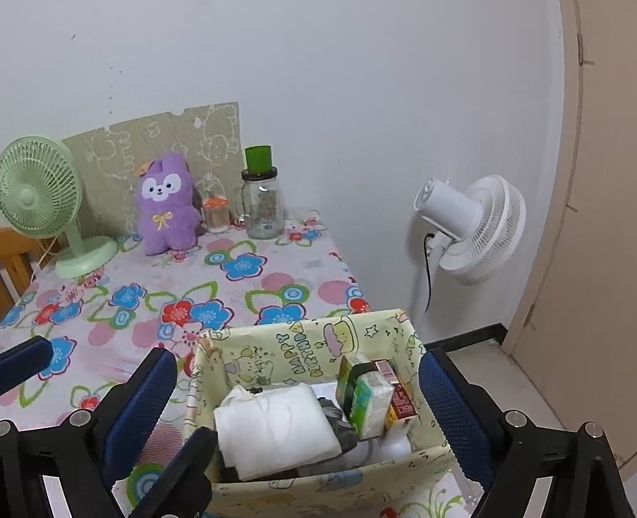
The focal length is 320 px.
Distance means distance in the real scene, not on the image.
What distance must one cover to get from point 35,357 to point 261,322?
0.331m

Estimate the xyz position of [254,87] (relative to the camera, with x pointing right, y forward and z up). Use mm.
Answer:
(-135, 617, 382)

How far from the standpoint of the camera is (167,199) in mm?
587

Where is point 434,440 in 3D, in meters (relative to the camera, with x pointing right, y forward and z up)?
(0.095, 0.209, -0.143)

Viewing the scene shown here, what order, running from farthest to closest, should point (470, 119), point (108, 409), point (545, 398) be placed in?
point (545, 398), point (470, 119), point (108, 409)

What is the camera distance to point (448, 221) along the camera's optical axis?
69.0cm

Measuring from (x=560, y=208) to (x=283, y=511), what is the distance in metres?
1.177

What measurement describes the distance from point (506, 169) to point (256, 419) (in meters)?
1.002

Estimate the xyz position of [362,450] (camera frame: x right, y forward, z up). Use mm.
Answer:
(43, 248, -173)

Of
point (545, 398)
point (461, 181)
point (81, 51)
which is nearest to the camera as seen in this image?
point (81, 51)

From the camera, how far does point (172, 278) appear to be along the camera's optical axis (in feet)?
1.724

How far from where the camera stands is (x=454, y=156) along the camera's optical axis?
0.802m

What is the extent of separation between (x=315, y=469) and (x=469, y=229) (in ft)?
2.074

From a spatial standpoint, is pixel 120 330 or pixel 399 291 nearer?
pixel 120 330

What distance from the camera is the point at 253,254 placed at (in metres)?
0.592

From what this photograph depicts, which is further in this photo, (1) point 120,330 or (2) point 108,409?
(1) point 120,330

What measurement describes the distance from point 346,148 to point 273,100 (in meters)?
0.211

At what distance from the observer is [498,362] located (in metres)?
1.198

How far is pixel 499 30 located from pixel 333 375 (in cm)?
99.0

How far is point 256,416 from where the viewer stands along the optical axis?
0.716ft

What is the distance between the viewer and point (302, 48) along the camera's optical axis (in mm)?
592

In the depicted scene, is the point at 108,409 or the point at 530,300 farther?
the point at 530,300

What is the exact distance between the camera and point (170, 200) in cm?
58.9
